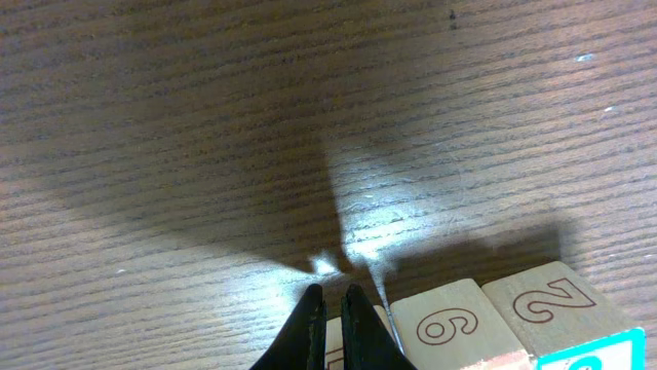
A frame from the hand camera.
Prompt: Camera distance of point 617,163?
Response: 10.0 cm

Prompt: Camera distance of point 485,220?
Response: 10.4 cm

Prompt: Camera distance of point 335,153?
Response: 9.3 cm

Prompt: Camera distance of point 91,261?
Response: 9.9 cm

Prompt: Camera distance of point 456,70?
Response: 8.7 cm

Prompt: Camera distance of point 510,162?
Response: 9.8 cm

